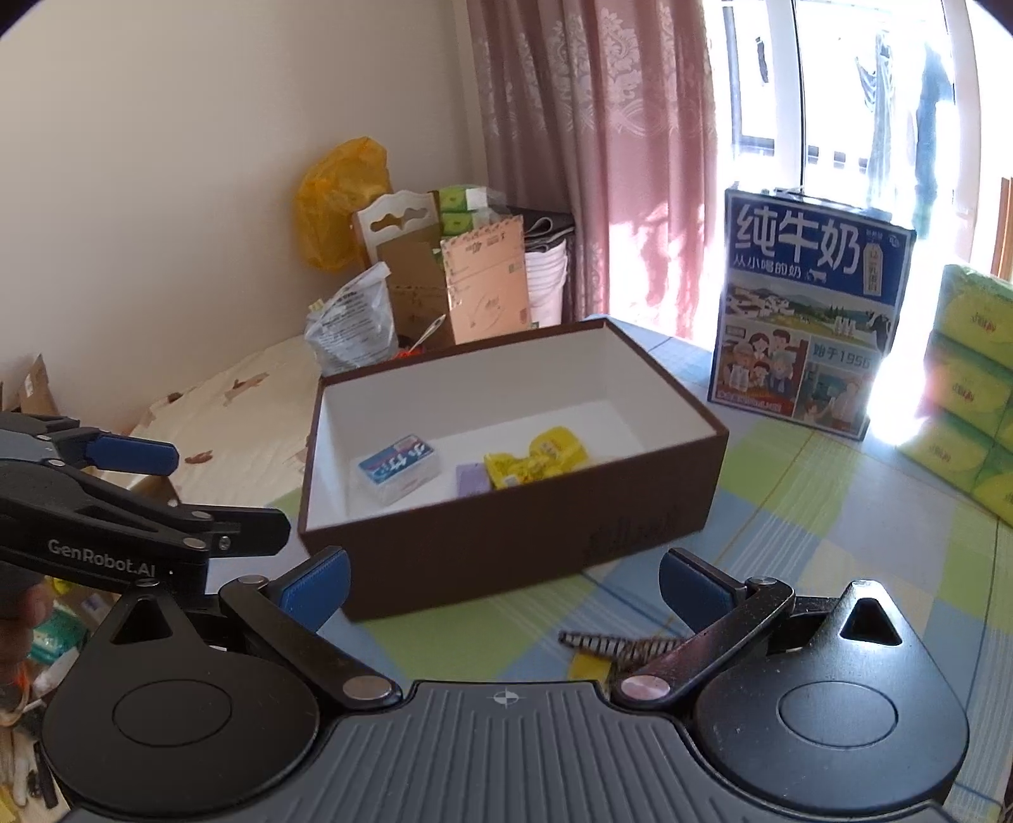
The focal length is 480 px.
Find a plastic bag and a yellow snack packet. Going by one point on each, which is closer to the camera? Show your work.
Plastic bag: at (349, 178), depth ≈ 137.8 cm
Yellow snack packet: at (554, 452), depth ≈ 50.6 cm
Depths: 50.6 < 137.8
Answer: yellow snack packet
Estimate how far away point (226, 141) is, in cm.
120.4
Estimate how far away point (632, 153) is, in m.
1.37
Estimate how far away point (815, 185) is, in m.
1.18
